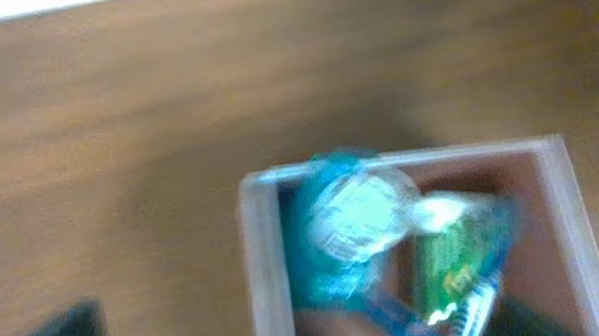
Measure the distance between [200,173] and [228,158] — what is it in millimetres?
23

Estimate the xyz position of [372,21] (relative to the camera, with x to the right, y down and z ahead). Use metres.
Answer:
(0.064, -0.129, 0.408)

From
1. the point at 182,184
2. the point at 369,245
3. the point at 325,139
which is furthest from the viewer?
the point at 325,139

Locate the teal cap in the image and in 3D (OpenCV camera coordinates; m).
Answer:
(341, 220), at (0.015, 0.019, 0.174)

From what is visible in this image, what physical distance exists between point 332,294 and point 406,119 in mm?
209

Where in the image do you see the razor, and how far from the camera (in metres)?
(399, 320), 0.342 metres

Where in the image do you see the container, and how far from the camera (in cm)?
[269,315], 25.3 cm

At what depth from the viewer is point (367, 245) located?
17.5cm

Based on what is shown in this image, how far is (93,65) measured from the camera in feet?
1.204

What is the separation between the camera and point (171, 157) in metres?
0.356

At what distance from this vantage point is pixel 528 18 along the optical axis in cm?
43.0

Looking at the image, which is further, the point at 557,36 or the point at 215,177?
the point at 557,36

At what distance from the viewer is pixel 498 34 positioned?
0.421 m

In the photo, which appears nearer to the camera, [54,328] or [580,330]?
[54,328]

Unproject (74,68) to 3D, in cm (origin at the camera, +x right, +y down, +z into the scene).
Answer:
(-17.5, -7.8, 36.5)

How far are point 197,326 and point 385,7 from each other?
0.303 m

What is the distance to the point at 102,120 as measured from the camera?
35.6 centimetres

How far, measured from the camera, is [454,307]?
1.059ft

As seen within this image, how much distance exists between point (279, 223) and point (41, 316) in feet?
0.602

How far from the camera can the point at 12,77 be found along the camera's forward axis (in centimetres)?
35.7
